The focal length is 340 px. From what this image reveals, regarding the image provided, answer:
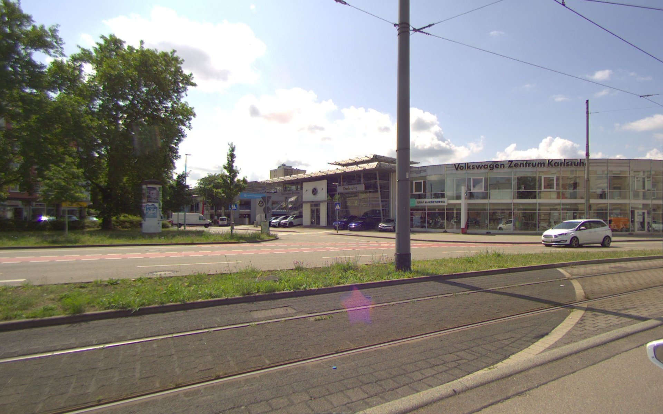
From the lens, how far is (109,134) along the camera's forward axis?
30.3 meters

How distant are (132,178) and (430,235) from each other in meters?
31.9

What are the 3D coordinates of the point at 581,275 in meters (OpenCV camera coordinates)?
(6.15, 1.58, 8.45)

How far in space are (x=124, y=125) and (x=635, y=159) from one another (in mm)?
49377

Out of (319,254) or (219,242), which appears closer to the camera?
(319,254)

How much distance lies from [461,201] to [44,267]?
3263 centimetres

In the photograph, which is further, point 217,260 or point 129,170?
point 129,170

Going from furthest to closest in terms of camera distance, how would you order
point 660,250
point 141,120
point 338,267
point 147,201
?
point 141,120 > point 147,201 > point 660,250 > point 338,267

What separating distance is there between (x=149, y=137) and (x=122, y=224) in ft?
45.1

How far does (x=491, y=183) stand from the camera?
39.0 m

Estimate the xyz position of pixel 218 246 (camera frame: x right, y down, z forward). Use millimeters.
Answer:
(-5725, 1773, 16798)

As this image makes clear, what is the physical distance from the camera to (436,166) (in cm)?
3818

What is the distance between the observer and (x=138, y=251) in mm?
14593

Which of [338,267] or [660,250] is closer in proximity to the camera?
[338,267]

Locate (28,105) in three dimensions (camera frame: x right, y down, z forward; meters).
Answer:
(-25.08, -8.24, 27.91)

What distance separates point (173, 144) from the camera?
1501 inches

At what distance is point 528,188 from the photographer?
39.8 m

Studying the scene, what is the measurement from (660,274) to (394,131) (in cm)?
752

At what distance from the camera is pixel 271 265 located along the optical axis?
9954 mm

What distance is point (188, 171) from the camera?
34136 millimetres

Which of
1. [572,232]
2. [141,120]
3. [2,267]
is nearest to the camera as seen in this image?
[2,267]

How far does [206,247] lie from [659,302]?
1560 cm

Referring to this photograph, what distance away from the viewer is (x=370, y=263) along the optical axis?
9.41 m
